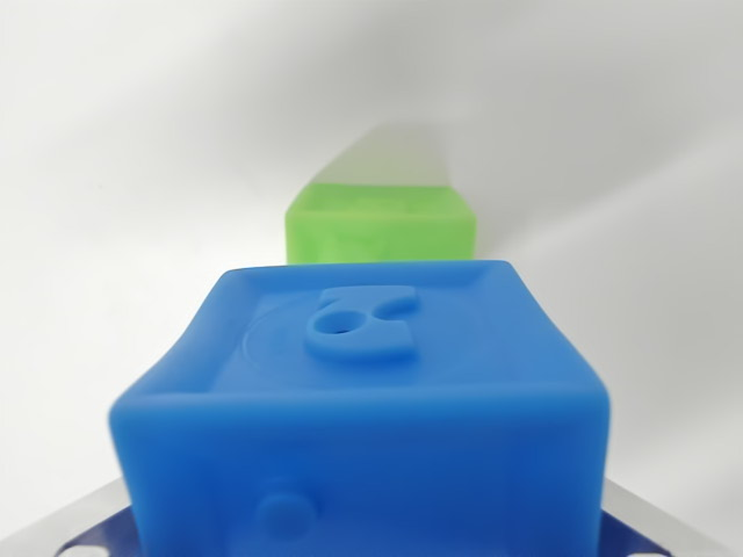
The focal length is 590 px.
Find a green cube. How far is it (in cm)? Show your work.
Position in the image: (339, 223)
Endpoints: (286, 223), (475, 223)
Size in pixels = 475 - 286 = 189 px
Physical size: about 5.3 cm
Depth = focal length * physical size / size in pixels = 590 * 5.3 / 189 = 16.5 cm
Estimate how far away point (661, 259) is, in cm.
22.2
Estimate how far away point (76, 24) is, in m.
0.200
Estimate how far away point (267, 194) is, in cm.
21.6
